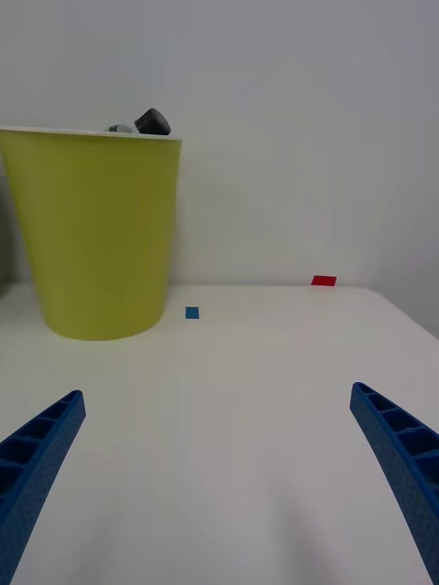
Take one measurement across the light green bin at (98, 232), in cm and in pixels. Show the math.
Actual size ≈ 16.6 cm
Opposite edges: (23, 232), (171, 240)
Size in the image = √((171 - 23)² + (240 - 232)²) = 148 px
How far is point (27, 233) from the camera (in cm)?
38.9
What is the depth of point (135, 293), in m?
0.422
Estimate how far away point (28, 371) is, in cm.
36.6
